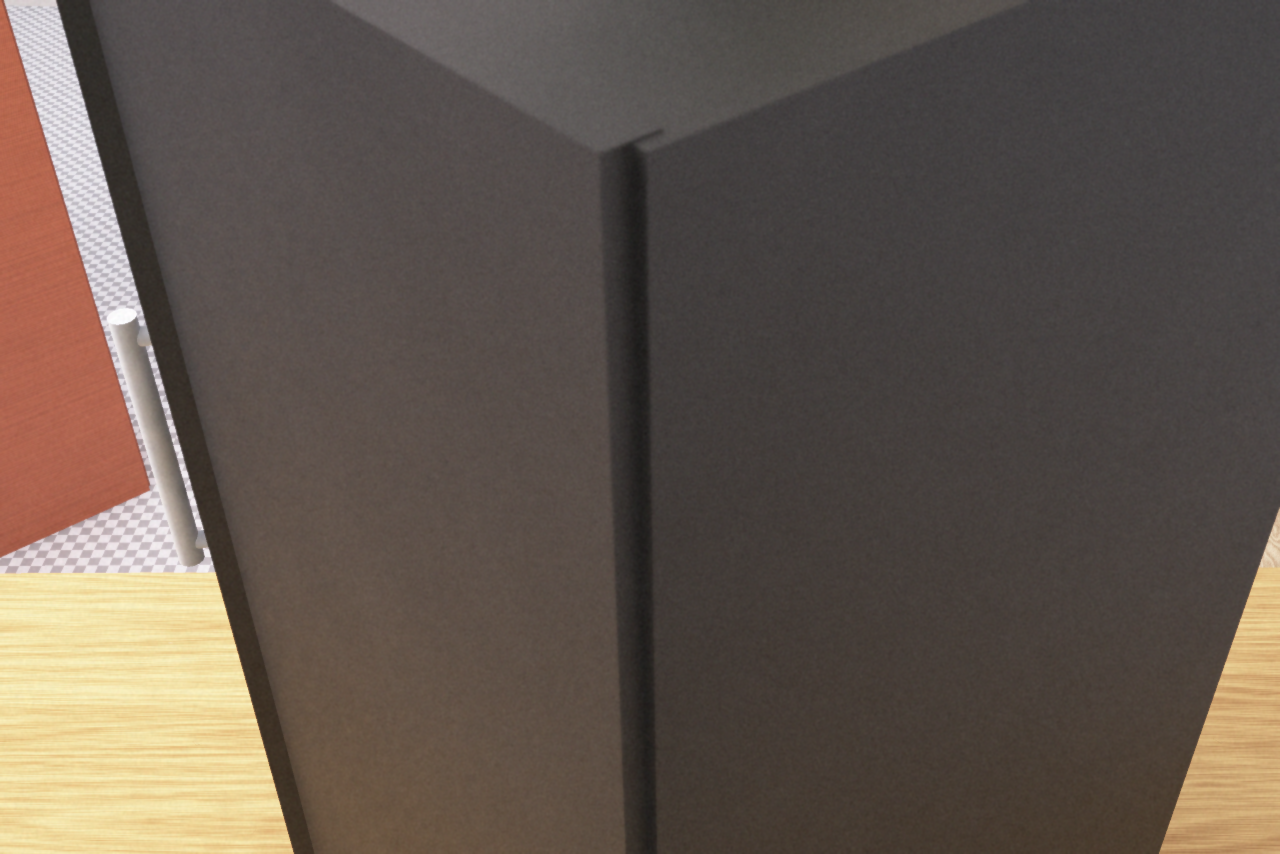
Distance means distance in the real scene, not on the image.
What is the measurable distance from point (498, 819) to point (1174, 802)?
0.33 m

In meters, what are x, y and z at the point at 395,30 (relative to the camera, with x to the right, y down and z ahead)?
(-0.042, -0.068, 0.241)

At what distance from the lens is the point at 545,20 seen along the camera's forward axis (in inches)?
9.65

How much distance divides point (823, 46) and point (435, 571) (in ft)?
0.52

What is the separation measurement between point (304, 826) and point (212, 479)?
0.19m

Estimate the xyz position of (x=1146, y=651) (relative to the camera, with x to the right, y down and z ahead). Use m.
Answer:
(0.165, 0.073, 0.461)

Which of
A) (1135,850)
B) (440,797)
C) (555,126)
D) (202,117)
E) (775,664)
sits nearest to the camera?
(555,126)

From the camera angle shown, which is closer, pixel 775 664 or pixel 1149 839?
pixel 775 664

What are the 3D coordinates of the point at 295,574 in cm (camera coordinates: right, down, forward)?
(-10.5, 4.5, 42.9)

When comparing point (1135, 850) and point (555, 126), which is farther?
point (1135, 850)

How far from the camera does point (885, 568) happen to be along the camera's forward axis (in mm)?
316

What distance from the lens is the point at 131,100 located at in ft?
1.20

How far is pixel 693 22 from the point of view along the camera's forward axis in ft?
0.80

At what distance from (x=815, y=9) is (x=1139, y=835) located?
43.0 cm

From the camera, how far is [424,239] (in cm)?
26.2

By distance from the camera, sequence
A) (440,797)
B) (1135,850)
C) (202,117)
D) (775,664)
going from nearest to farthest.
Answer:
(775,664) < (202,117) < (440,797) < (1135,850)

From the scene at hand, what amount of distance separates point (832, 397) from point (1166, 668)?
0.27 m

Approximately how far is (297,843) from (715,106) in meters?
0.45

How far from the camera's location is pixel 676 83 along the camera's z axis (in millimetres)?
224

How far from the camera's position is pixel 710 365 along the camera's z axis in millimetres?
239

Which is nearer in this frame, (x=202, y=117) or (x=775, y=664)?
(x=775, y=664)

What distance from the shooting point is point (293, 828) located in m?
0.58

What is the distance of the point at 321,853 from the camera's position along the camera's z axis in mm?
571
